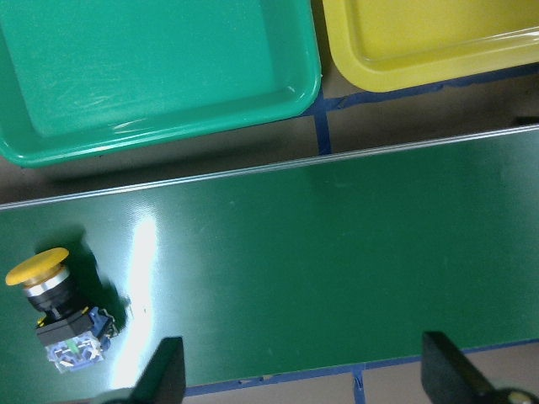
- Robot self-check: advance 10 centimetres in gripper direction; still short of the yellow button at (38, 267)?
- no
